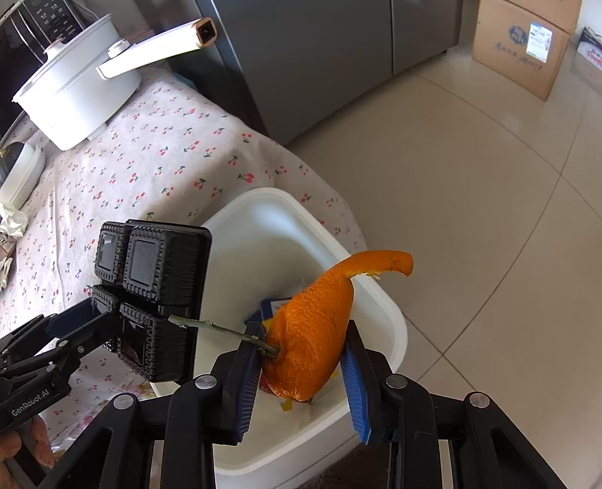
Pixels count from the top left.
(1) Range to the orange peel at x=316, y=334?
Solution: Approximately 9.3 cm
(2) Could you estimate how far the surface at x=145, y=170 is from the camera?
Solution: Approximately 25.6 cm
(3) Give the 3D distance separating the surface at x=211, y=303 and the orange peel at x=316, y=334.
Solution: Approximately 25.6 cm
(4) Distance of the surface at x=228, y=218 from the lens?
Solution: Approximately 25.4 cm
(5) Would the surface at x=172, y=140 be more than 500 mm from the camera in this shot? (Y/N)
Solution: N
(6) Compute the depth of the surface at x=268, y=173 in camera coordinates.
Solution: Approximately 25.6 cm
